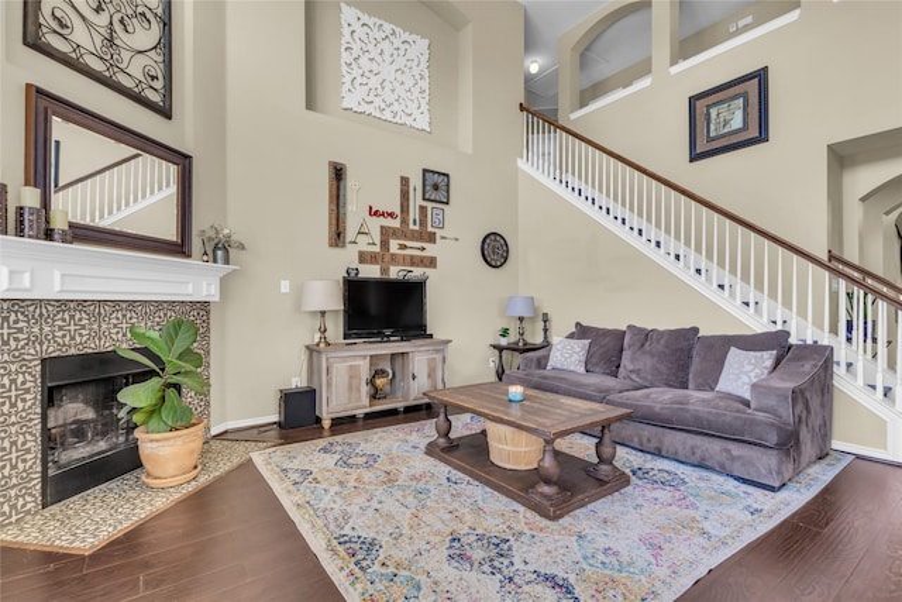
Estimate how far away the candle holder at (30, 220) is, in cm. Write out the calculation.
Edge pixels: (29, 206), (29, 238)
Actual span ≈ 16.5 cm
Span in the image = 238 − 206 = 32 px
Focal length ≈ 420 px
Distance from the camera = focal length × actual span / span in the image = 420 × 16.5 / 32 = 216.6 cm
